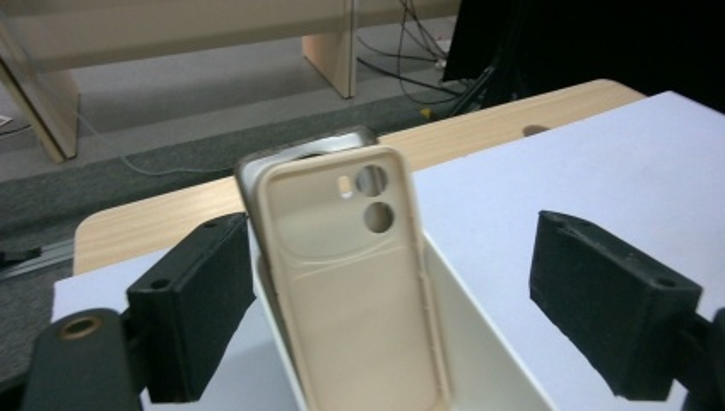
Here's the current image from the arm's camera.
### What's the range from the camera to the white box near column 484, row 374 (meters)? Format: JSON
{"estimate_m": 0.187}

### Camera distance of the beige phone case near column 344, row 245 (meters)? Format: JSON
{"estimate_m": 0.203}

